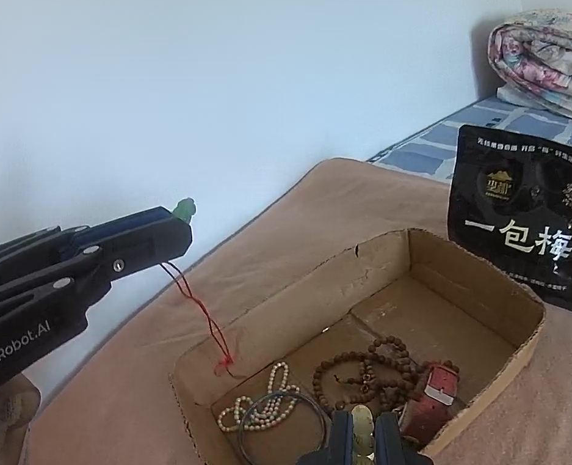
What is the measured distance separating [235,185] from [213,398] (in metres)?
0.312

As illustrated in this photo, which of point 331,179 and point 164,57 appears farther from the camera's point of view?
point 331,179

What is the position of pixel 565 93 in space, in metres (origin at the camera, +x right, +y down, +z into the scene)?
(0.682, -0.416, 0.737)

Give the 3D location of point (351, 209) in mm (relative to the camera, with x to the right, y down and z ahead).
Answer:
(88, -32, 508)

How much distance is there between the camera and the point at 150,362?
369 millimetres

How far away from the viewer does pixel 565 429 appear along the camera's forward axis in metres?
0.191

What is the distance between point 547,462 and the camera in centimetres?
17.7

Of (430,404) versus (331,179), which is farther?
(331,179)

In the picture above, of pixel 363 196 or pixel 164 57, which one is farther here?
pixel 363 196

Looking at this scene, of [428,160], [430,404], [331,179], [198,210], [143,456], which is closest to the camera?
[430,404]

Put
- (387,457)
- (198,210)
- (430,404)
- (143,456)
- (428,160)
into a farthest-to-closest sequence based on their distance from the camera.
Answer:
(428,160), (198,210), (143,456), (430,404), (387,457)

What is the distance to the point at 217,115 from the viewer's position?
0.481 metres

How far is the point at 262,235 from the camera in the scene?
50.6 centimetres

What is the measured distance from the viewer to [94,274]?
0.411 ft

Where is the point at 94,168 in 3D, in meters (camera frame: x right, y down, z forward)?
(-0.220, -0.084, 0.392)

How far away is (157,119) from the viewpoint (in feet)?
1.402

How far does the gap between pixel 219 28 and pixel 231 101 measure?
0.106m

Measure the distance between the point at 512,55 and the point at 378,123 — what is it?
49.3cm

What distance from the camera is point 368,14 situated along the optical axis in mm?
597

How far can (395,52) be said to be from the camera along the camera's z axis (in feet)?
2.210

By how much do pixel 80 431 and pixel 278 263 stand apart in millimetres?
301

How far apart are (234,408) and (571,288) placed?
1.091 ft

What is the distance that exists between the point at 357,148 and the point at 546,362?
0.515 meters
